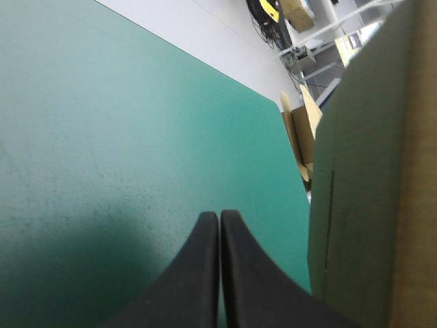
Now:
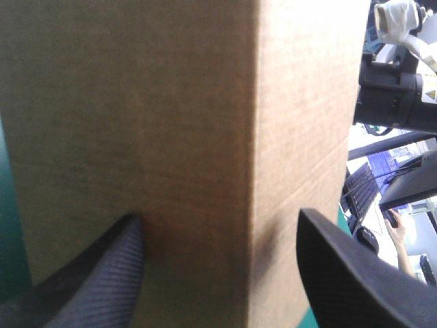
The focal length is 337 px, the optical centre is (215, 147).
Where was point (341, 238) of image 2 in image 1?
on the gripper
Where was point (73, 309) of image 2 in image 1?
on the gripper
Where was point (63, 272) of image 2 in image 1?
on the gripper
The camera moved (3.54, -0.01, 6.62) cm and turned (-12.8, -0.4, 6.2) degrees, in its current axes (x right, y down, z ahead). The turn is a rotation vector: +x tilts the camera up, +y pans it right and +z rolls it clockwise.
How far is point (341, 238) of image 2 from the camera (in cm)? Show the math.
Match in image 1: it moves with the camera, so can't triangulate
Depth ≈ 9.3 cm
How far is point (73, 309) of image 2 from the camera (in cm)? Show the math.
Match in image 1: it moves with the camera, so can't triangulate
Depth ≈ 6.6 cm
